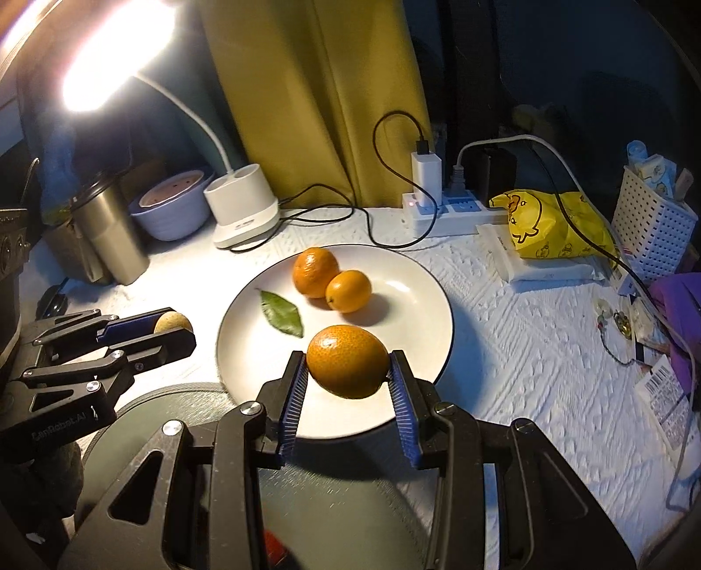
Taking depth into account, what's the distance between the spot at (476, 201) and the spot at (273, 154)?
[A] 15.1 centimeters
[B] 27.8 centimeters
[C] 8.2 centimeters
B
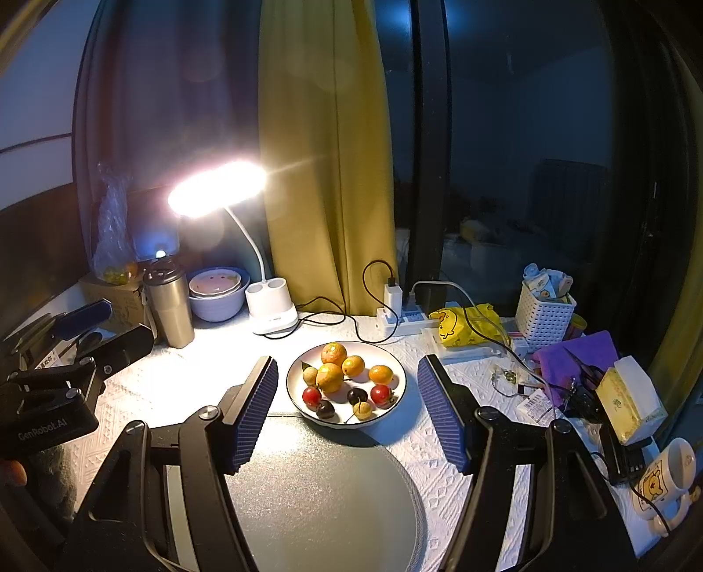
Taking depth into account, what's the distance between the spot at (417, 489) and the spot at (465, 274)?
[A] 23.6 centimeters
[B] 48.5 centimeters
B
